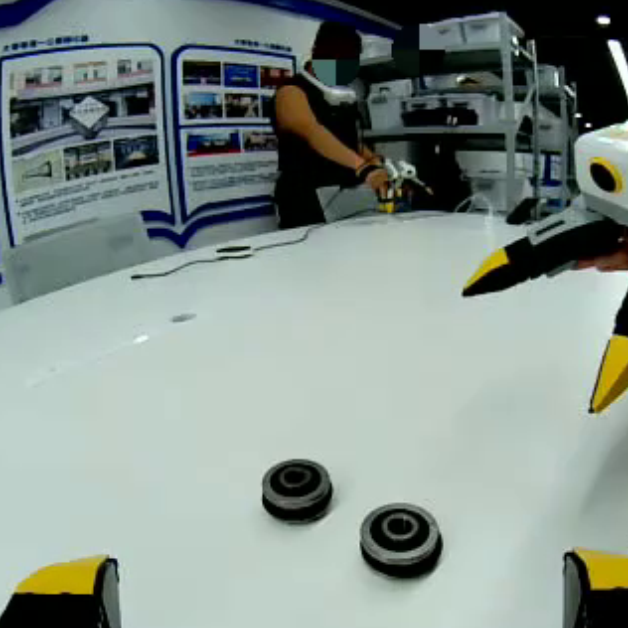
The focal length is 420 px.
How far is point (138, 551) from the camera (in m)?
0.217
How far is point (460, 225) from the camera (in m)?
1.366
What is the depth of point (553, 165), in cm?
333.4
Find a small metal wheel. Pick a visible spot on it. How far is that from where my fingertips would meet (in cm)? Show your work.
Where the fingertips would meet: at (347, 563), depth ≈ 11.6 cm
Small metal wheel: at (295, 485), depth ≈ 24.3 cm
Forward = object depth - fingertip depth = 24.3 - 11.6 = 12.7 cm
Right of the fingertips ≈ -2.8 cm
Down from the fingertips ≈ 1.3 cm
Straight-line distance = √(forward² + right² + down²) = √(12.7² + (-2.8)² + 1.3²) = 13.1 cm
